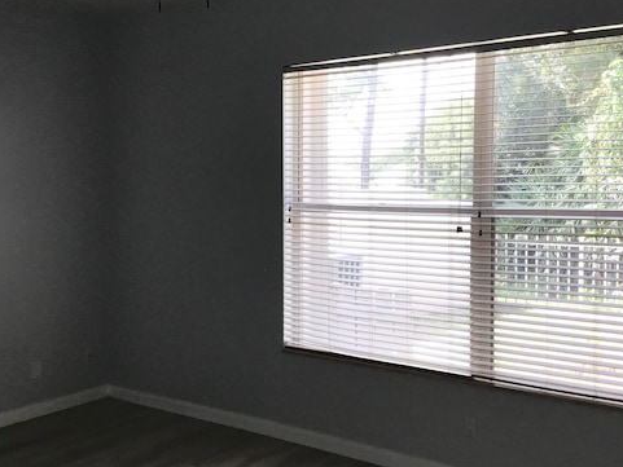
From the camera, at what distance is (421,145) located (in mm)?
3747

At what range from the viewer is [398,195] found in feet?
12.6

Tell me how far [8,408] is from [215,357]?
1.34m

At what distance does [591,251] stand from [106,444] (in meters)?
2.91

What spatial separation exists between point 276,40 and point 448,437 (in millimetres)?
2417

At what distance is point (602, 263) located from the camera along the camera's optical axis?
3.25 metres

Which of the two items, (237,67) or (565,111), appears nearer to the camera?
(565,111)

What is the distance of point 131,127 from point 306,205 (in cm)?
156

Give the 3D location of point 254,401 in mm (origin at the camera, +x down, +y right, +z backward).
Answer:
(1037, -352, -4498)

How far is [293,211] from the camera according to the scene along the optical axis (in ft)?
14.1

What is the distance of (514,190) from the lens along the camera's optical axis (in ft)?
11.4

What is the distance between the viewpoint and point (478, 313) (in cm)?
362

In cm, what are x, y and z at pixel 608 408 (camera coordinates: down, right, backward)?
(78, 132, -327)

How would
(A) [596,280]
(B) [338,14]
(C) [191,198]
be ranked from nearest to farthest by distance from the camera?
(A) [596,280], (B) [338,14], (C) [191,198]

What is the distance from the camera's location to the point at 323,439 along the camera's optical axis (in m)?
4.19

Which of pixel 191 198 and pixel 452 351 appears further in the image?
pixel 191 198

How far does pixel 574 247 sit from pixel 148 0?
302cm

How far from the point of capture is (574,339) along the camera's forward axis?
335 centimetres

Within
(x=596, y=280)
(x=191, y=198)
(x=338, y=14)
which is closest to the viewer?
(x=596, y=280)

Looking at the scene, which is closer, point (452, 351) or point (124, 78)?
point (452, 351)

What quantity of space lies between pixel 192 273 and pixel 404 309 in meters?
1.57

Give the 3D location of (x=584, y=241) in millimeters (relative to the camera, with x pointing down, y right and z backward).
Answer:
(35, 1233, -3293)

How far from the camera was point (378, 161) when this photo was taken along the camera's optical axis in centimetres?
390
